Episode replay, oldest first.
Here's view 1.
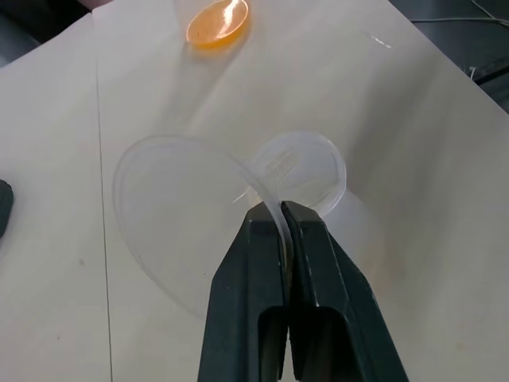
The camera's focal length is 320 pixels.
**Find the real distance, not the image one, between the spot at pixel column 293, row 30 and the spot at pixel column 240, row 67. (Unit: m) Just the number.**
0.086

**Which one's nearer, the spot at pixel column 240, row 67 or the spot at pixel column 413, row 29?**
spot at pixel column 413, row 29

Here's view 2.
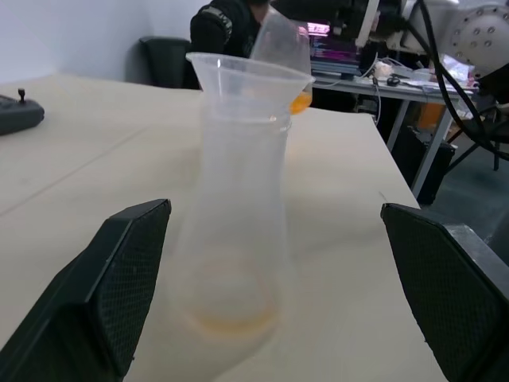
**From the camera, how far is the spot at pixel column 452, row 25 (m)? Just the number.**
0.289

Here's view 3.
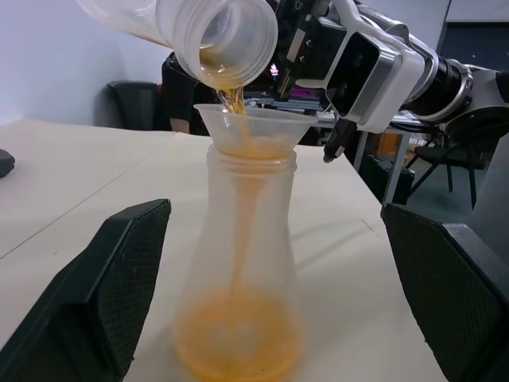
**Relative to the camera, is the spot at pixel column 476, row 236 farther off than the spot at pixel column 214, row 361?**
no

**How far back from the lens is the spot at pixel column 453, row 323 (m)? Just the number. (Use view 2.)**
0.067

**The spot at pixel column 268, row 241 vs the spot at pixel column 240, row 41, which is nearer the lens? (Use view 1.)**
spot at pixel column 268, row 241

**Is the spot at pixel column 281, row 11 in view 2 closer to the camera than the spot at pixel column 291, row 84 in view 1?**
yes

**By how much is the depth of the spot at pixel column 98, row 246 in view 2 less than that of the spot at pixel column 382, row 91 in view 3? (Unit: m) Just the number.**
0.106

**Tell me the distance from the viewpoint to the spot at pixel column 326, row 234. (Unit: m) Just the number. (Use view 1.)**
0.072

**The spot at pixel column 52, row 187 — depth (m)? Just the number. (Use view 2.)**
0.328

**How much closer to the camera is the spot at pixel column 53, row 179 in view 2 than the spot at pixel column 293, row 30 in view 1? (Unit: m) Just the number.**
0.068

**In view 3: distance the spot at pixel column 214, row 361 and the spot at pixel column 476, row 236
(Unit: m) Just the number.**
0.174

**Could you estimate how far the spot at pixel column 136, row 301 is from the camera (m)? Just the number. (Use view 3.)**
0.072

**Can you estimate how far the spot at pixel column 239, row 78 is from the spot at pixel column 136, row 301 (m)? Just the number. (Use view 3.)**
0.132

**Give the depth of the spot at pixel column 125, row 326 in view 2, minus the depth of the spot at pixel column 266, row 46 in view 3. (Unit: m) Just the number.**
-0.093

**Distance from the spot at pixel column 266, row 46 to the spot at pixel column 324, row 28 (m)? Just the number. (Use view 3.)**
0.035

